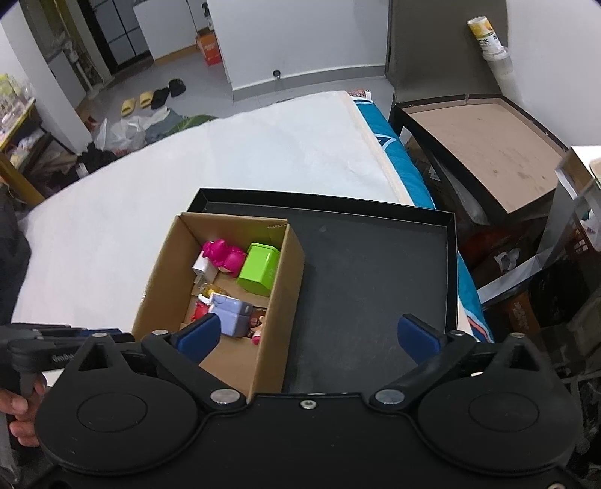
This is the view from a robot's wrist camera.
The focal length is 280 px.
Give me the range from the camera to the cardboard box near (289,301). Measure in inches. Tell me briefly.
It's 12.5 in away.
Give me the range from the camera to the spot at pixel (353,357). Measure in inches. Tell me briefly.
It's 13.0 in away.
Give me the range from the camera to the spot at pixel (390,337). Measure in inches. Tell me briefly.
It's 13.2 in away.
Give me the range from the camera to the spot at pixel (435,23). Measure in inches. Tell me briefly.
It's 19.4 in away.
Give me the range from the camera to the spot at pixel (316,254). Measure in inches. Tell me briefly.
It's 15.9 in away.
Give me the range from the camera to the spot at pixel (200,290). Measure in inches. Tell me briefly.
It's 15.0 in away.
